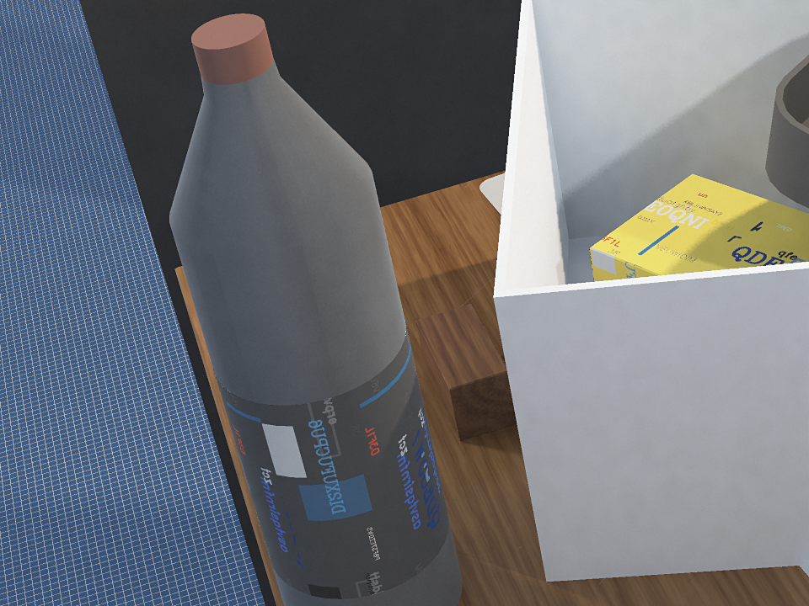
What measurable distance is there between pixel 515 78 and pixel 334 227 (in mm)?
242

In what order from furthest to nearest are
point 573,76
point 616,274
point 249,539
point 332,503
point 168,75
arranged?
point 249,539, point 168,75, point 573,76, point 616,274, point 332,503

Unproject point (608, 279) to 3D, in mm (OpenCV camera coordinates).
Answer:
(111, -13, 1005)

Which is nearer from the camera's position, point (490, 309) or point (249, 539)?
point (490, 309)

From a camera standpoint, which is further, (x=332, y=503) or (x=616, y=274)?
(x=616, y=274)

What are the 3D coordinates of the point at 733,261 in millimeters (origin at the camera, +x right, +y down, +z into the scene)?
(173, -22, 969)

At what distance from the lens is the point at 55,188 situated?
2891 mm

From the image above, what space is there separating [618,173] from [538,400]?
304mm

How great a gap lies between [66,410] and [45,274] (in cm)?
34.8

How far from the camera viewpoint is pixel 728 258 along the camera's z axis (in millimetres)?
971

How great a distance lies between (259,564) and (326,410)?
93.3 cm

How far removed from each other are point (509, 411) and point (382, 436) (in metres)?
0.194

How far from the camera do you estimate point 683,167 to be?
3.587 ft

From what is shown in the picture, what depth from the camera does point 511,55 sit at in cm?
148.9

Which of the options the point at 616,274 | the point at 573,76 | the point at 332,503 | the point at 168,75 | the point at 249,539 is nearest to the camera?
the point at 332,503

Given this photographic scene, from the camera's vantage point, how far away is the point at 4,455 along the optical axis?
2338mm

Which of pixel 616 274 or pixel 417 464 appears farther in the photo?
pixel 616 274

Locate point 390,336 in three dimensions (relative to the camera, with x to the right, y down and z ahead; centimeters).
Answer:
(-0.6, 1.4, 79.6)

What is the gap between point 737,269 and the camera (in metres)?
0.783

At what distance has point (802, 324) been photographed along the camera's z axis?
2.599 ft

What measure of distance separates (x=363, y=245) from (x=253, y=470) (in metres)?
0.128

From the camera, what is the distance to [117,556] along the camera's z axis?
7.015 feet

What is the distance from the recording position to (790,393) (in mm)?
814
